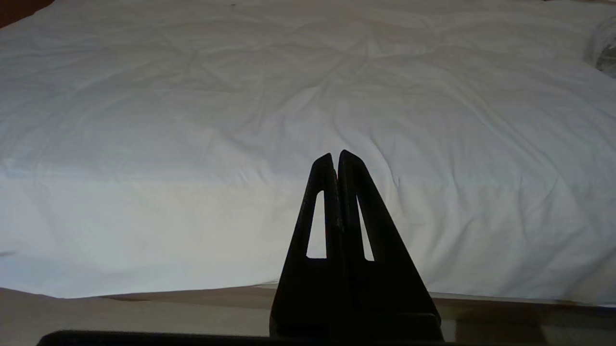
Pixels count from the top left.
Does the wrinkled white duvet at pixel (241, 120) lie beyond 50 cm of the camera? Answer in JSON.
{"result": false}
What's the length of the vector from the surface at (83, 317) to the wrinkled white duvet at pixel (241, 120), in centimeters? Answer in JSON.
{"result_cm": 77.8}
From the camera, how far is the surface at (482, 149), in centimeters? Answer in JSON.
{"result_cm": 38.4}
I'm trying to tell which is farther from the camera, the surface at (22, 276) or the surface at (488, 226). Answer in JSON.
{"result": "surface at (22, 276)"}
Which object has the greater depth, the surface at (218, 165) or the surface at (83, 317)? Answer in JSON.
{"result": "surface at (83, 317)"}
closest to cam between the surface at (81, 152) and the surface at (172, 270)? Answer in JSON.
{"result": "surface at (81, 152)"}
